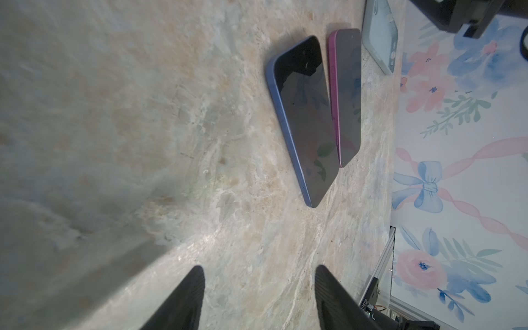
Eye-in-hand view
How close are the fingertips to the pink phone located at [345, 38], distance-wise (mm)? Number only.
232
